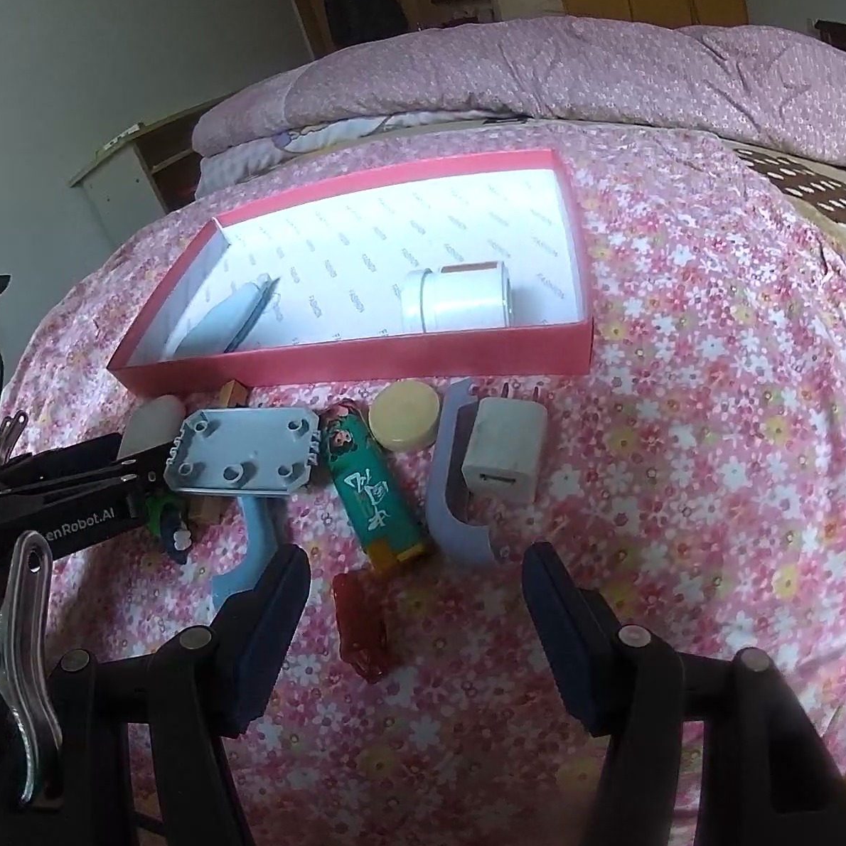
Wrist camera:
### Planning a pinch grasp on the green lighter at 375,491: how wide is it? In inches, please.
0.9 inches.

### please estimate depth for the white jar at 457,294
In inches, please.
6.5 inches.

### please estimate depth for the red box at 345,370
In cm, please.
19.7 centimeters.

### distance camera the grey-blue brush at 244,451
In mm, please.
177 millimeters.

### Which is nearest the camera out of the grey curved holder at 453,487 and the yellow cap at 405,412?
The grey curved holder.

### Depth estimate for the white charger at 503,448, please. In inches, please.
5.7 inches.

